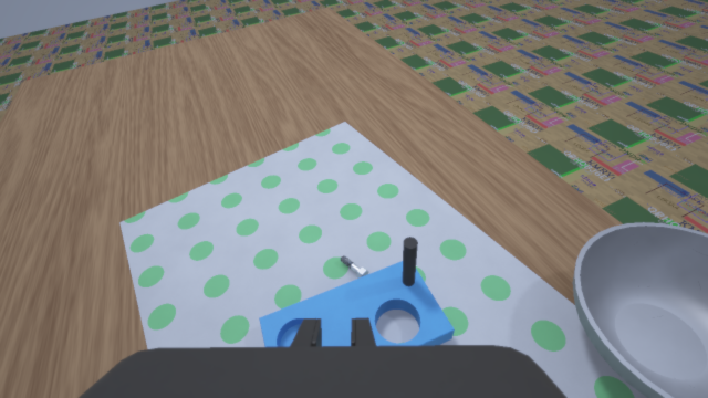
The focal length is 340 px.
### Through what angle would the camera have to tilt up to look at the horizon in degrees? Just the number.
46

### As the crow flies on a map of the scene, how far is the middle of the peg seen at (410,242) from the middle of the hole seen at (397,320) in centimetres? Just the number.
3.2

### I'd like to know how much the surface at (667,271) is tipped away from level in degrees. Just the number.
50

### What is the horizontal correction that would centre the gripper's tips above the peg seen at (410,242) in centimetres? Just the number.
8.5

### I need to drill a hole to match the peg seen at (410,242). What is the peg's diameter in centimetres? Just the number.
1.0

